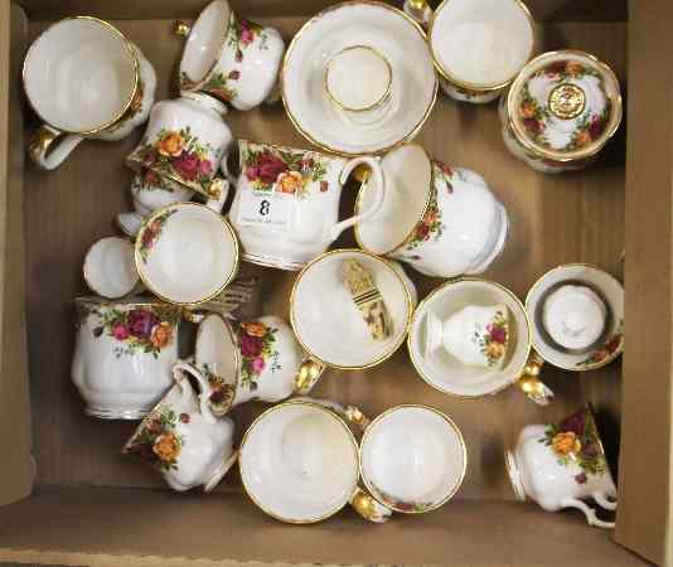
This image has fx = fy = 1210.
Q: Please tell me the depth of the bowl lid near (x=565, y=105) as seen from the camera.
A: 85.0 centimeters.
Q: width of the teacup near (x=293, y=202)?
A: 10.9 centimeters.
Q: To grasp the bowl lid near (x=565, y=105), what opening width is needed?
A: 8.1 centimeters.
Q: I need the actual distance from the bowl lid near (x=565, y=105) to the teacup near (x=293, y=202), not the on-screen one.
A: 20.3 centimeters.
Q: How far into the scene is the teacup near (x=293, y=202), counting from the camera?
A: 83.4 centimeters.
